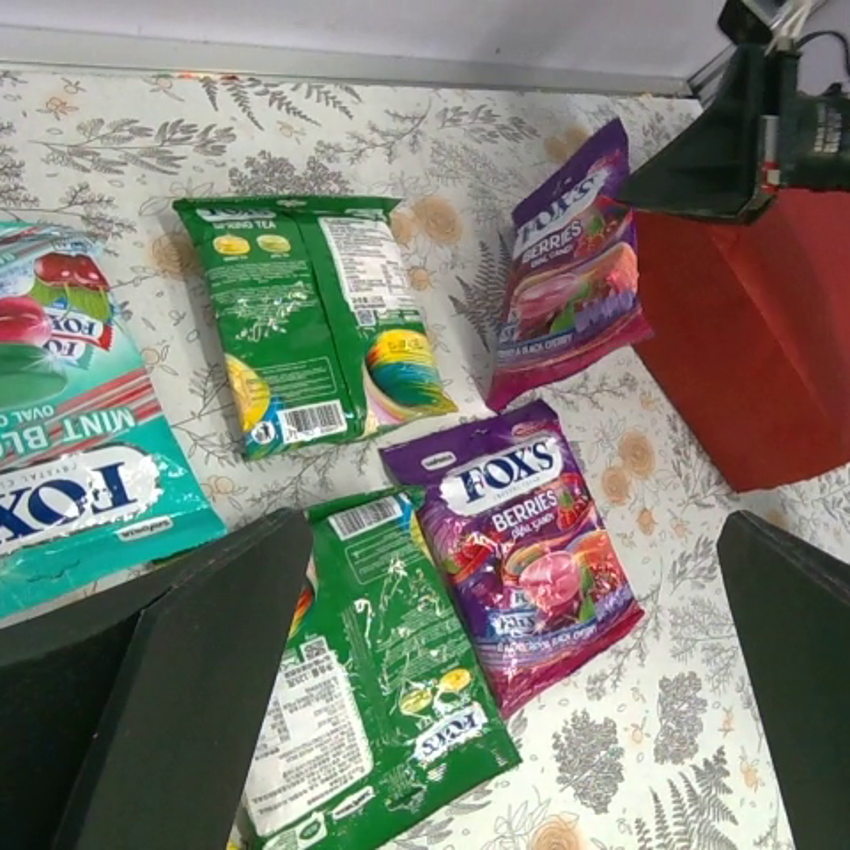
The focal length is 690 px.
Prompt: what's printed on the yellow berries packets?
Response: they're purple, not yellow, and say fox's berries oval candy

Prompt: Is the gripper more to the left than the green pkt near (321, 319) is? True or false?
Response: False.

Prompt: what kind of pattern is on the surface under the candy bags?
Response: leaves and flowers

Prompt: distance gripper fingertips→the purple pkt near (569, 266), in cm?
Response: 33.1 cm.

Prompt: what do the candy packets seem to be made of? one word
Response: plastic

Prompt: How far away does the green pkt near (321, 319) sit from the point where this was shot, in cm?
Response: 39.0 cm.

